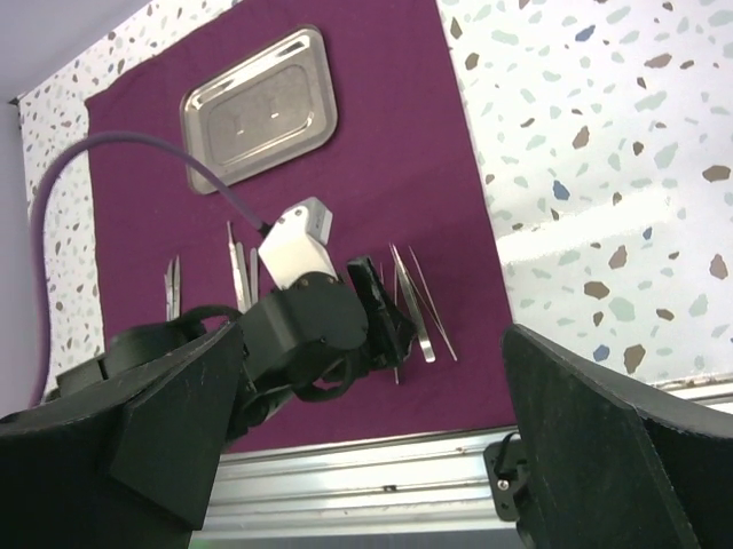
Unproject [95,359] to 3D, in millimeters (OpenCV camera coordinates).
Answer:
(-157, 44, 250)

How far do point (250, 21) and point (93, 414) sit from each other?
0.674 metres

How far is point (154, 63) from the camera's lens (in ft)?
2.282

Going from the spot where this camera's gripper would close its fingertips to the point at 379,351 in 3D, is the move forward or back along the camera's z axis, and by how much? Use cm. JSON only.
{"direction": "forward", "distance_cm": 23.9}

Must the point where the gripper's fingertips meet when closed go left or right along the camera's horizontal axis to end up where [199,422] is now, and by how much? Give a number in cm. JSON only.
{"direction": "left", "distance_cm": 4.3}

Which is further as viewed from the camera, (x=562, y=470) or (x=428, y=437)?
(x=428, y=437)

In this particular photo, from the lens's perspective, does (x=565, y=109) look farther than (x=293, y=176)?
No

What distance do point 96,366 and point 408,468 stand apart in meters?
0.329

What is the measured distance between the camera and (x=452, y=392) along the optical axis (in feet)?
1.500

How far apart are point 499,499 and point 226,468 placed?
1.142ft

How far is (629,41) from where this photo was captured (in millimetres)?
411

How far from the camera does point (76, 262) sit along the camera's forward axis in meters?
0.748

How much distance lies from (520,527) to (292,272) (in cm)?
24.6

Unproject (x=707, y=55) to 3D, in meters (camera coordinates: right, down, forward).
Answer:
(0.286, -0.196, 0.385)

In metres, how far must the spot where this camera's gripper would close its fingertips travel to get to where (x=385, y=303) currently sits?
0.255

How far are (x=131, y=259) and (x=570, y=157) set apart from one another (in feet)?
2.044

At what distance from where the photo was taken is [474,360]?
0.450 meters

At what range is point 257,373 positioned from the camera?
262 mm

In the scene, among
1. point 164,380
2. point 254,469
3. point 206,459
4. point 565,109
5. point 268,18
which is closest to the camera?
point 164,380

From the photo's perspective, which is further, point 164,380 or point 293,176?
point 293,176

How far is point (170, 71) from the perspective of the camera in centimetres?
67.8

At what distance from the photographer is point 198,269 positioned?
0.621m

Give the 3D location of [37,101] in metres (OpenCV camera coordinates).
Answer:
(-0.638, -0.341, 0.839)

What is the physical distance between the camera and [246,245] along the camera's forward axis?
1.927ft

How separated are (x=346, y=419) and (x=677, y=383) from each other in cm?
32.3

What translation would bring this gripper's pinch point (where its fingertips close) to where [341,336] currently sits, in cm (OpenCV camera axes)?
(-1.9, 1.5, 12.3)

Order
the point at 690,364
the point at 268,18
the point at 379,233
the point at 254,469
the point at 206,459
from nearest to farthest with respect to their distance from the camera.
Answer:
the point at 206,459, the point at 690,364, the point at 379,233, the point at 254,469, the point at 268,18
